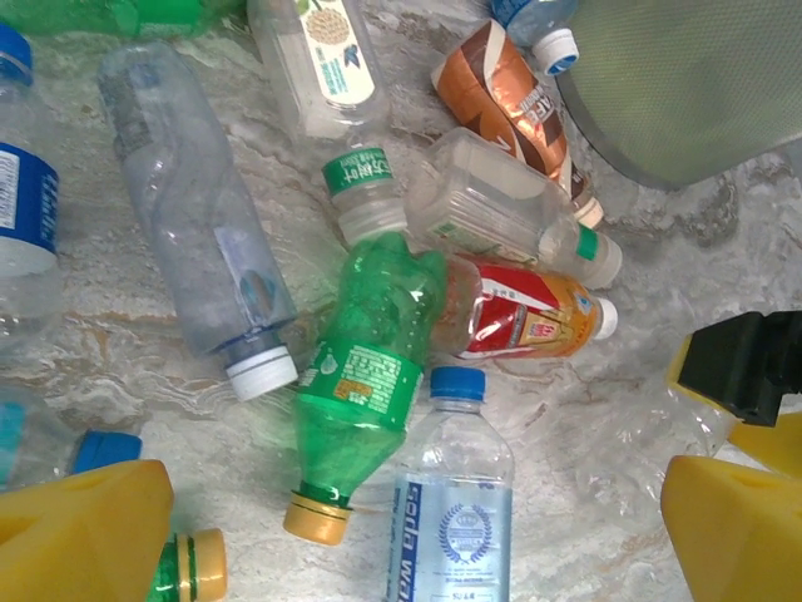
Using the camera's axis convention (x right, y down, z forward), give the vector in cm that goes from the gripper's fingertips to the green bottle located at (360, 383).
(-2.4, 0.4, 14.2)
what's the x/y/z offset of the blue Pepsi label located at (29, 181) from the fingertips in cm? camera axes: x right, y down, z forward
(-16.3, -8.7, 11.6)
